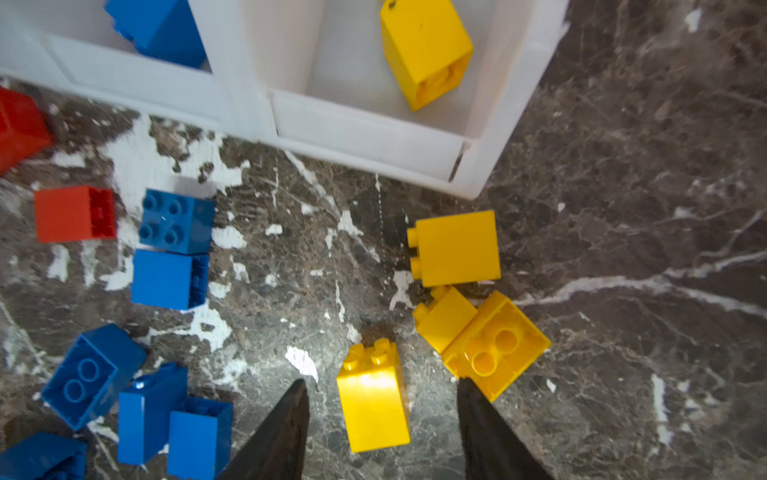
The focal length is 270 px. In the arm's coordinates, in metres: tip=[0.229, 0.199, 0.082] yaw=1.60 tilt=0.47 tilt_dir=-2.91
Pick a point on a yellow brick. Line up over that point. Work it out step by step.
Yellow brick: at (374, 407)
Going straight down, the gripper lands at: (391, 325)
Error right in the picture ≈ -0.007 m
Error up in the picture ≈ -0.031 m
Picture right, in the arm's axes = (cos(yaw), sin(yaw)) = (cos(1.60), sin(1.60)) = (-0.029, 1.000)
Picture up, in the arm's axes = (-sin(yaw), cos(yaw)) = (-1.000, -0.029)
Move = error right × picture right + error up × picture up = -0.007 × (-0.029, 1.000) + (-0.031) × (-1.000, -0.029) = (0.031, -0.006) m
Goal = tip + move = (0.229, 0.199) + (0.031, -0.006) = (0.260, 0.193) m
Length of the move = √(0.031² + (-0.006)²) = 0.032 m
Already lined up (within 0.02 m)? 0.032 ≥ 0.02, so no
